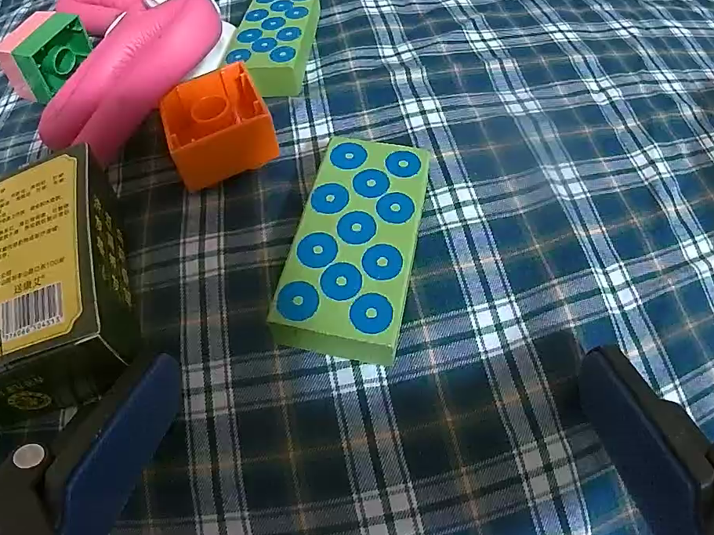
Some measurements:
line length the dotted green block @ column 353, row 257 to the plaid-clothed table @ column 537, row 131 (cm): 8.6
gripper opening for the dotted green block (cm): 3.1
the plaid-clothed table camera range (cm): 16.3
